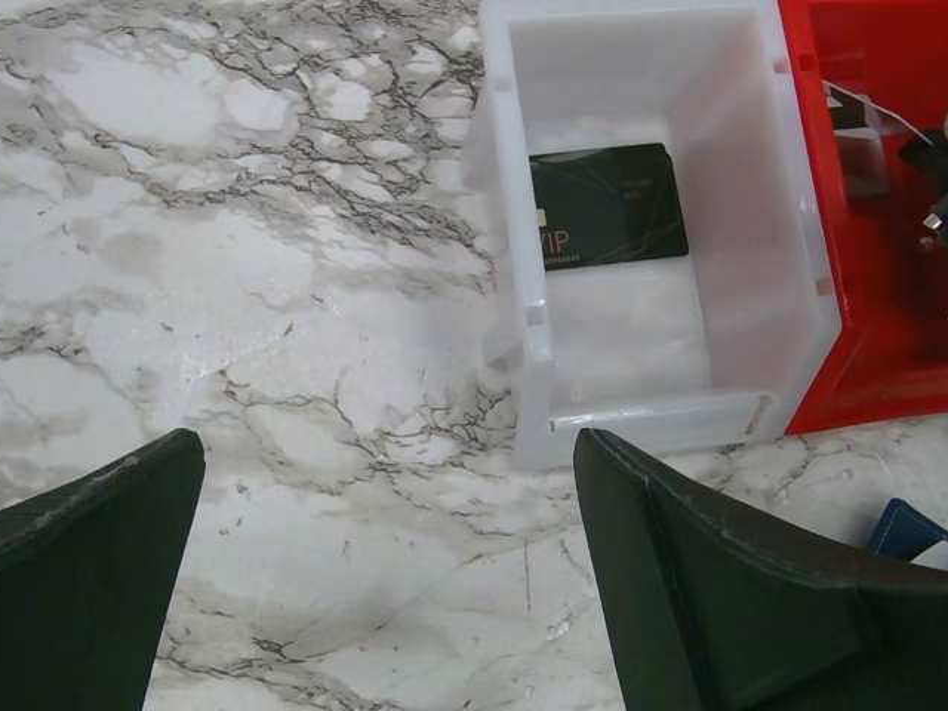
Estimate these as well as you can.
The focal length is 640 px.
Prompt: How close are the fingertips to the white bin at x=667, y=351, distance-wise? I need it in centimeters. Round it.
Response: 20

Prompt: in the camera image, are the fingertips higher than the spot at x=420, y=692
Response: yes

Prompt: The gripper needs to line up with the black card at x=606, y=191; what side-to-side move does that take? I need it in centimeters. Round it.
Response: 10 to the right

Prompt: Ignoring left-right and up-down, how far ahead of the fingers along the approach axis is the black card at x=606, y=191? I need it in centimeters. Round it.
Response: 18

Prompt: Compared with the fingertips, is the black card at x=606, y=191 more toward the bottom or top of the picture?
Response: top

